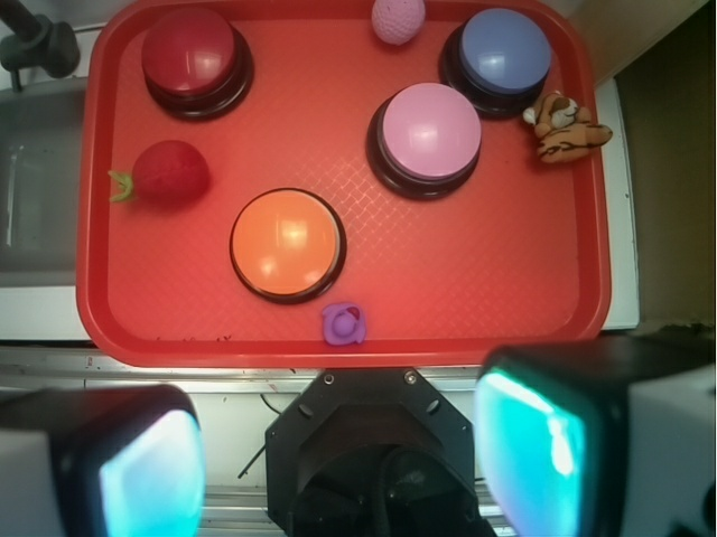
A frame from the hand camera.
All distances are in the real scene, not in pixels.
| line length pixel x=402, y=267 to pixel x=299, y=197 | 9.6 cm. |
| pixel of the strawberry | x=169, y=172 |
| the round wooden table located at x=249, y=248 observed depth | Not in the image. |
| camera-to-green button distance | Not in the image. |
| red button position in the image | x=192, y=54 |
| true distance pixel x=441, y=170 to pixel x=93, y=235 | 26.7 cm. |
